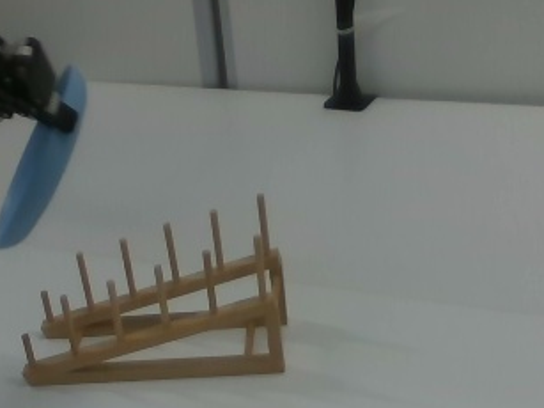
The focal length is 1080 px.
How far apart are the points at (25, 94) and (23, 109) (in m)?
0.03
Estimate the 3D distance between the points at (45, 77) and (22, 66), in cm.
4.9
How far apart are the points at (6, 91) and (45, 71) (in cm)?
3.8
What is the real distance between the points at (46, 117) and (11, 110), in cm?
3.5
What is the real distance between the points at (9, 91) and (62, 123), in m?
0.06
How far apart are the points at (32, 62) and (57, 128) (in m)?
0.10
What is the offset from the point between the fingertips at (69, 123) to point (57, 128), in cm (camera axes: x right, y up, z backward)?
-1.1, -0.6, 0.6
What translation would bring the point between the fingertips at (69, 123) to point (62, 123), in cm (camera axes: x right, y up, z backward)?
-0.5, -0.3, 1.6
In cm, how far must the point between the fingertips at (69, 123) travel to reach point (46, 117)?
2.8
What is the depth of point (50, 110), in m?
0.96
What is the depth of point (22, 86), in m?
0.93
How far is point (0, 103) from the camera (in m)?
0.95
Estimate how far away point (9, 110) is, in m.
0.97
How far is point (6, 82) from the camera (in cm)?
92.1
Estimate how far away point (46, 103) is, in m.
0.95
